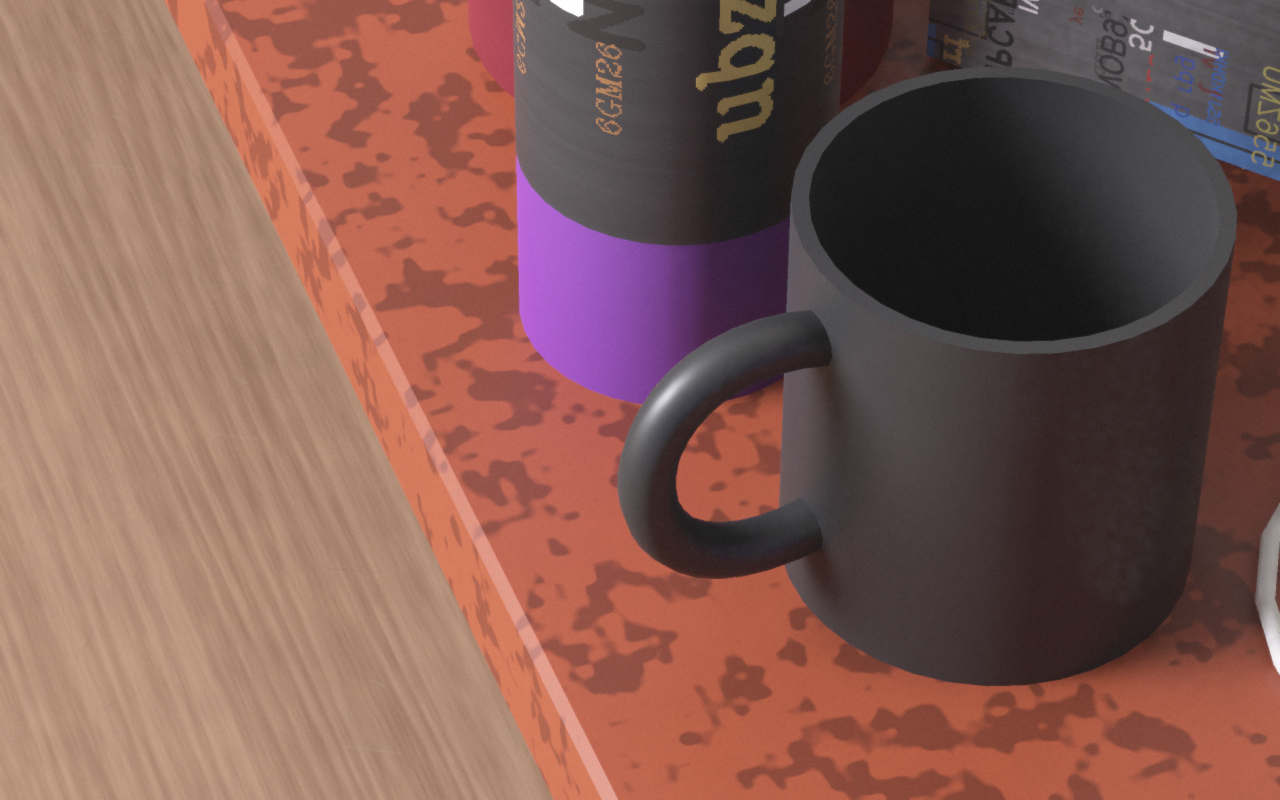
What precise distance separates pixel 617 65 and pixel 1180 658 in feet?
0.472

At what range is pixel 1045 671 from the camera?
712mm

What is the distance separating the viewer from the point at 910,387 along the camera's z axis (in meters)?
0.672

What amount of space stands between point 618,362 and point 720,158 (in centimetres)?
5.3

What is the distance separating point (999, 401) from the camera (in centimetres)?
66.8

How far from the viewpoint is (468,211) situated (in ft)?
2.648

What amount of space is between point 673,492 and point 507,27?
0.547 feet

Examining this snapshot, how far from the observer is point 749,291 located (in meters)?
0.750

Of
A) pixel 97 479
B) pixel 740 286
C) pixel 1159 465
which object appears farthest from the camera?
pixel 97 479

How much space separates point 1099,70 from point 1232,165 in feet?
0.108

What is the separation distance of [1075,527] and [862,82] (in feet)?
0.566

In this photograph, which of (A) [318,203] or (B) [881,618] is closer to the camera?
(B) [881,618]

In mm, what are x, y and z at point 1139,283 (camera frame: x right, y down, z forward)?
(89, -21, 729)

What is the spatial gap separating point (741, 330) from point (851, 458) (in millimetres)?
32

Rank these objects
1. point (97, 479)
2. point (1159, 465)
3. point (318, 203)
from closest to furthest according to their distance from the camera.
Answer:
point (1159, 465) < point (318, 203) < point (97, 479)

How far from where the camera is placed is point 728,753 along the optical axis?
2.302 ft

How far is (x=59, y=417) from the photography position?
1796 millimetres

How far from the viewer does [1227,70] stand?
80.4 cm

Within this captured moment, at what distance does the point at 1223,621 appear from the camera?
2.380 ft

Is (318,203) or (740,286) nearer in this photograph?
(740,286)

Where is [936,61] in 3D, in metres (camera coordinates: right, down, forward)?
(0.061, -0.070, 0.843)

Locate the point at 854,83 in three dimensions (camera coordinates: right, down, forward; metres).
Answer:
(0.044, -0.065, 0.833)
